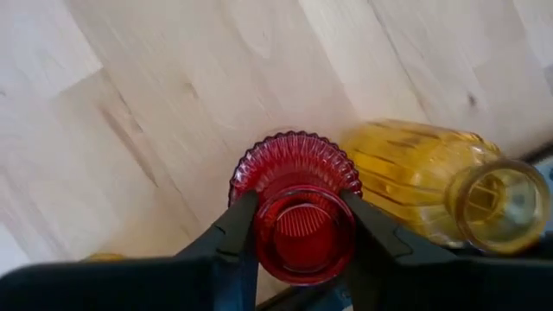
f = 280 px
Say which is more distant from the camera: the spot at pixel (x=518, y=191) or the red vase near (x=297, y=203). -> The spot at pixel (x=518, y=191).
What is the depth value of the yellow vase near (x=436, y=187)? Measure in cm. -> Approximately 11.3 cm.
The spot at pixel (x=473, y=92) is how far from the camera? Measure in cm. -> Approximately 20.6 cm.
